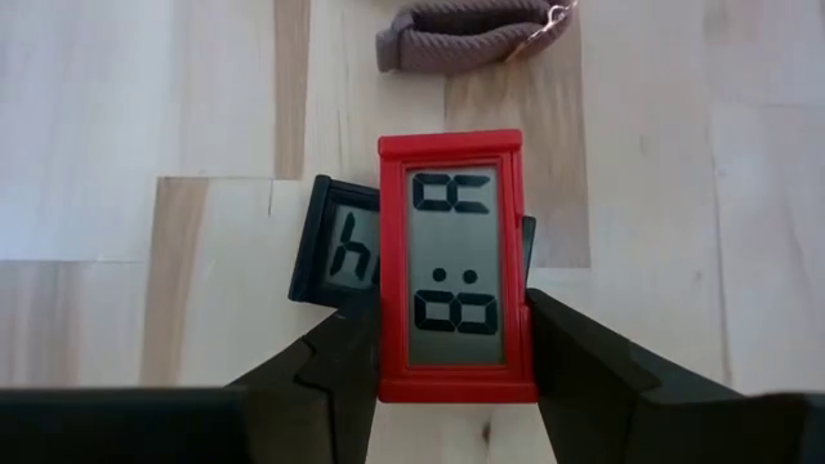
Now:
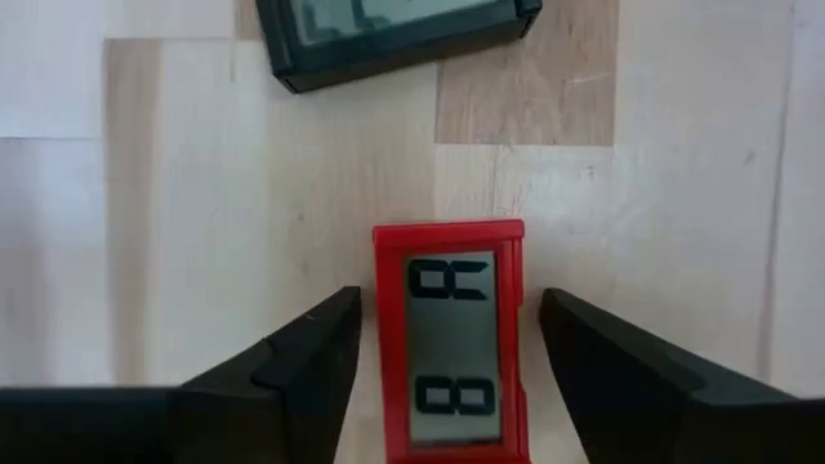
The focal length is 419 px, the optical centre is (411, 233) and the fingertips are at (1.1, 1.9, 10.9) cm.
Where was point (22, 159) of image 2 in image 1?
[76, 277]
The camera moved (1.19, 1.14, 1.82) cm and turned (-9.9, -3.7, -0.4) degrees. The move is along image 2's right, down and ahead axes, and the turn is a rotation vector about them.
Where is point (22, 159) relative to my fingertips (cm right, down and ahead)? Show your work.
Match in image 1: (76, 277)
Lens distortion: small
Corrected for the turn = (76, 277) rotated by (9.9, 3.7, 0.4) degrees = (119, 202)
Parallax in x = 119 - 22 = 97 px
Pixels from centre = 119 - 411 = -292 px
Depth = (focal length * move right - pixels from centre * move ahead) / parallax = (419 * 1.19 - (-292) * 1.82) / 97 = (498.61 - (-531.44)) / 97 = 1030.05 / 97 = 10.6 cm
Right of the camera: about -10.0 cm
Down from the camera: about -1.9 cm
Offset = (right, down, depth) - fingertips = (-10.0, -1.9, 10.6) - (1.1, 1.9, 10.9) = (-11.1, -3.8, -0.3) cm
Between the fingers? no
